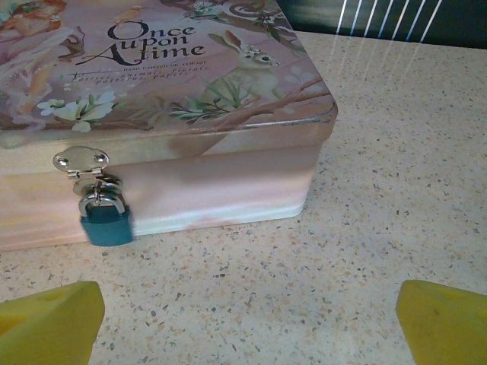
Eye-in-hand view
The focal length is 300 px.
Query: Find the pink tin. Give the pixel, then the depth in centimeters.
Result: (229, 183), 16.6 cm
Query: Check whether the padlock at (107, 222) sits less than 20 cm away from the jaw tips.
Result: Yep.
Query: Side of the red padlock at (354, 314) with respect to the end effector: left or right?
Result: Can't see any red padlock.
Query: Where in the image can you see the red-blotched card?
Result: No red-blotched card visible.
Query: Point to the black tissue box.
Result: Black tissue box not visible.
